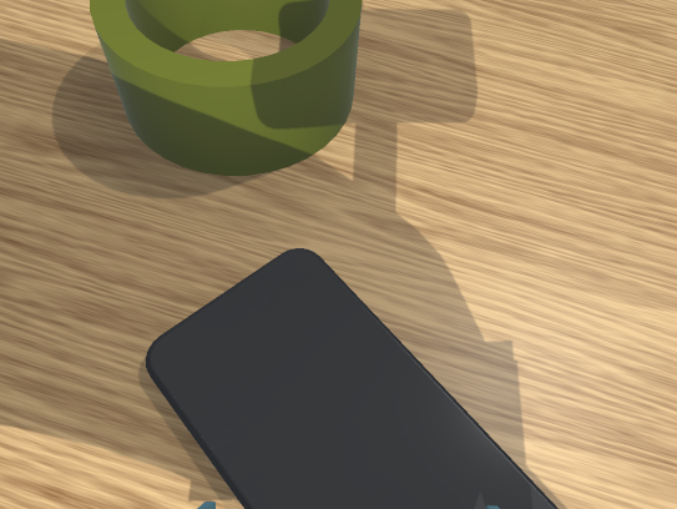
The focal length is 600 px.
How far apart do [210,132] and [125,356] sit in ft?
0.274

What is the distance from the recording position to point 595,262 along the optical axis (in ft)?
0.749

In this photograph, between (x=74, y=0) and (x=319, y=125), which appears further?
(x=74, y=0)

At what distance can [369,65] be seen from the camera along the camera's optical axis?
27.8 centimetres

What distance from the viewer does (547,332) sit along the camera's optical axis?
0.212 metres

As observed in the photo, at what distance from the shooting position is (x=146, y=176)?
239 mm

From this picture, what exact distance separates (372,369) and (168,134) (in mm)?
116

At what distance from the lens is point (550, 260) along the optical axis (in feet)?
0.748

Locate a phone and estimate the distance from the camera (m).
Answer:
(333, 416), 0.186 m

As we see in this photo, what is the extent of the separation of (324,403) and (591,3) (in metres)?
0.258

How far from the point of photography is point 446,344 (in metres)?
0.208

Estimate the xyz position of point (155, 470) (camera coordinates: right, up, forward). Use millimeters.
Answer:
(-55, -65, 184)

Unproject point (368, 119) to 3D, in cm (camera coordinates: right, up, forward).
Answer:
(1.3, 5.9, 26.1)

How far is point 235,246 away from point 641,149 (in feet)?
0.592

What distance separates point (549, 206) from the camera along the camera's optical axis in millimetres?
241

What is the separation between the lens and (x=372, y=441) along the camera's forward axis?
18.3cm
